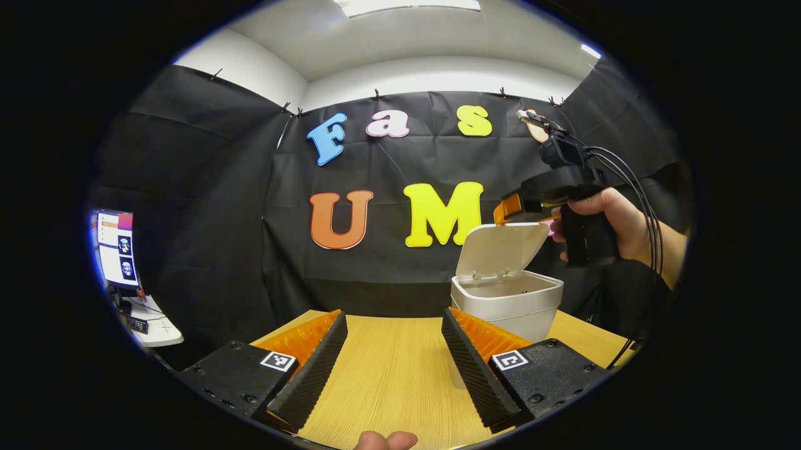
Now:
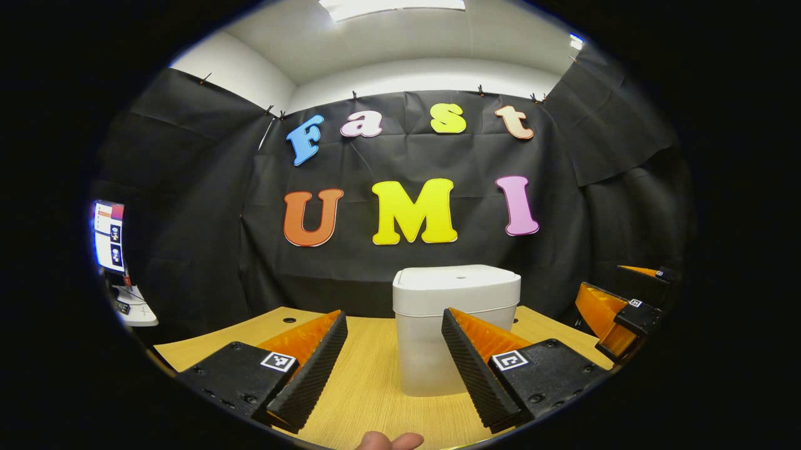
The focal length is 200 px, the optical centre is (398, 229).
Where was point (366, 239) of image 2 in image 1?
[398, 242]
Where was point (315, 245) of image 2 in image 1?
[346, 248]
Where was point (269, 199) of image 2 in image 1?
[293, 200]
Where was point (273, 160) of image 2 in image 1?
[294, 159]
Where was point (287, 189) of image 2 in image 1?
[312, 190]
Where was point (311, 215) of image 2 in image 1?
[340, 217]
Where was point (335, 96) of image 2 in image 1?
[354, 94]
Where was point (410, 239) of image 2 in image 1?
[443, 241]
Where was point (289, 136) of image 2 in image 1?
[310, 134]
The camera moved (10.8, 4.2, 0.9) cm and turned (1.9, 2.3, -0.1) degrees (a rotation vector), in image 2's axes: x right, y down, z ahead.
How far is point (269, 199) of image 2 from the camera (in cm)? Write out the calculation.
In image 1: (293, 200)
Lens distortion: too large to triangulate
Depth ≈ 89.6 cm
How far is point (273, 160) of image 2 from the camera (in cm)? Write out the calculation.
In image 1: (294, 159)
Lens distortion: too large to triangulate
Depth ≈ 94.9 cm
